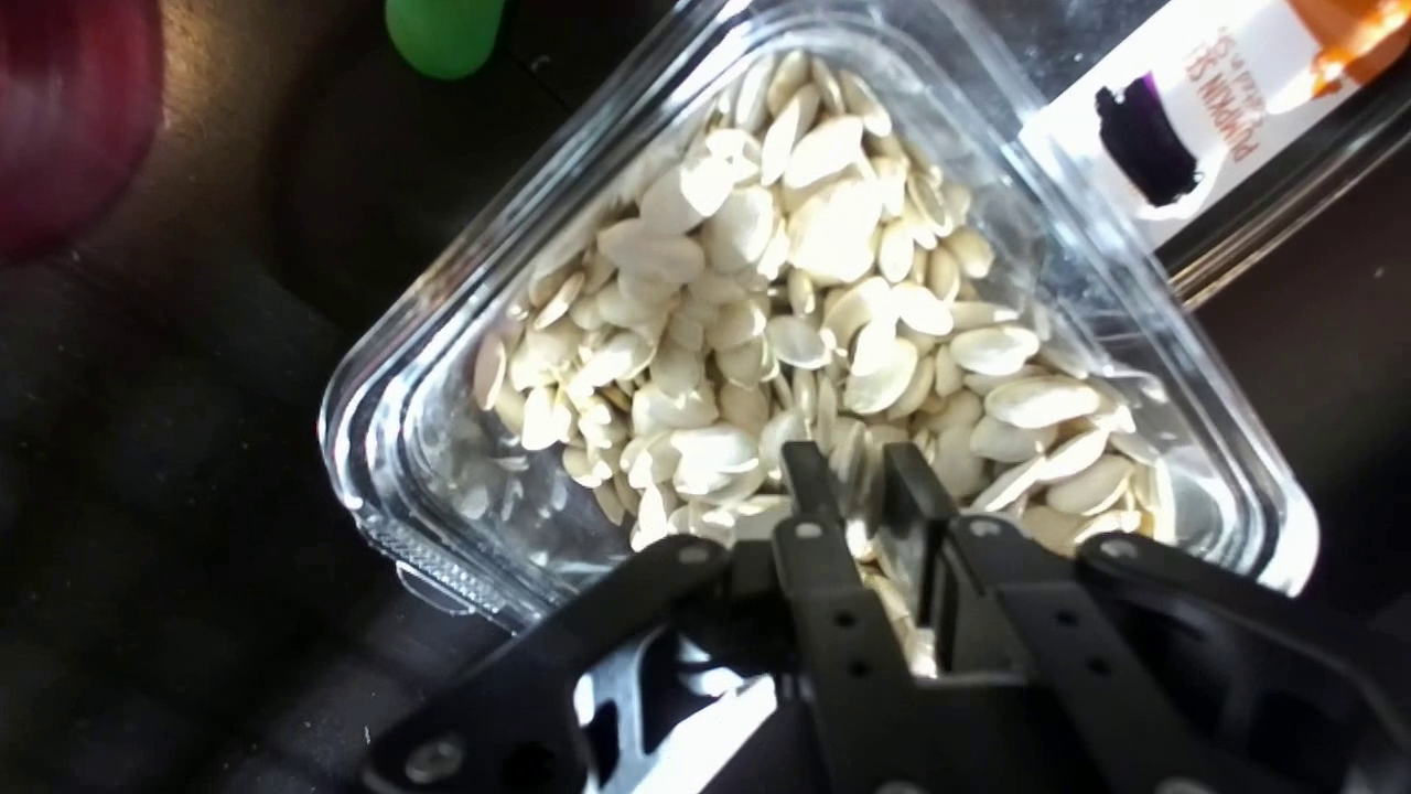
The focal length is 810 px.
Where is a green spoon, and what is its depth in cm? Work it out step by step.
Position in the image: (443, 31)
Endpoints: (391, 40), (494, 40)
Size in pixels = 494 - 391 = 103 px
Actual size ≈ 2.1 cm
Distance from the camera = focal length · actual size / size in pixels = 810 · 2.1 / 103 = 16.5 cm
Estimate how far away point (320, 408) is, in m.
0.21
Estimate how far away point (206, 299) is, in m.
0.20
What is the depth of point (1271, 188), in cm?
21.3
